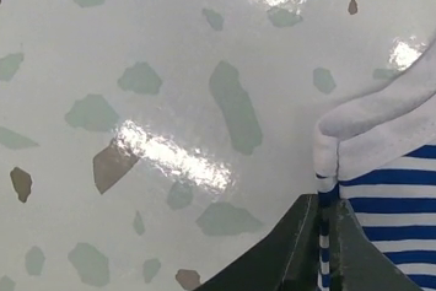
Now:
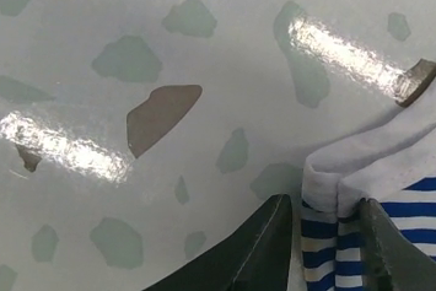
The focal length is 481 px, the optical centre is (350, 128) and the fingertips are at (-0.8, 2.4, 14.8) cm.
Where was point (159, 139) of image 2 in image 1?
[118, 179]
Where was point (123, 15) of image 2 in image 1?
[87, 77]
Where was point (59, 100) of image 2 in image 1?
[42, 145]
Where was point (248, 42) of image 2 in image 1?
[188, 97]
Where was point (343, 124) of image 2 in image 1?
[276, 168]
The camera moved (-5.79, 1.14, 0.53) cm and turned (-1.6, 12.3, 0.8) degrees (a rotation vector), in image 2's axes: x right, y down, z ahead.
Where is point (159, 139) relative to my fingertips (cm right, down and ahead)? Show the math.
Match in image 1: (118, 179)
Lens distortion: small
With the camera's turn undone = (118, 179) rotated by (1.6, -12.3, -0.8) degrees = (-25, 176)
Disparity in x = -25 - 159 = -184 px
Pixels from centre = -25 - 350 = -375 px
Depth = (focal length · move right - pixels from centre · move ahead) / disparity = (481 · (-5.79) - (-375) · 0.53) / (-184) = (-2784.99 - (-198.75)) / (-184) = -2586.24 / (-184) = 14.1 cm
Right of the camera = (x - centre x) · depth / focal length = (159 - 350) · 14.1 / 481 = -5.6 cm
Down from the camera = (y - centre y) · depth / focal length = (139 - 128) · 14.1 / 481 = 0.3 cm
Offset = (right, down, depth) - fingertips = (-5.6, 0.3, 14.1) - (-0.8, 2.4, 14.8) = (-4.8, -2.1, -0.7) cm
Is that point where the fingertips would close? no
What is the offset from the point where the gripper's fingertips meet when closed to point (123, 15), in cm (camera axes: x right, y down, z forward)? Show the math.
Match in image 1: (87, 77)
Lens distortion: small
With the camera's turn undone = (87, 77) rotated by (1.6, -12.3, -0.8) degrees = (-70, 59)
Disparity in x = -70 - 123 = -193 px
Pixels from centre = -70 - 350 = -420 px
Depth = (focal length · move right - pixels from centre · move ahead) / disparity = (481 · (-5.79) - (-420) · 0.53) / (-193) = (-2784.99 - (-222.6)) / (-193) = -2562.39 / (-193) = 13.3 cm
Right of the camera = (x - centre x) · depth / focal length = (123 - 350) · 13.3 / 481 = -6.3 cm
Down from the camera = (y - centre y) · depth / focal length = (15 - 128) · 13.3 / 481 = -3.1 cm
Offset = (right, down, depth) - fingertips = (-6.3, -3.1, 13.3) - (-0.8, 2.4, 14.8) = (-5.5, -5.5, -1.5) cm
Is that point where the fingertips would close? no
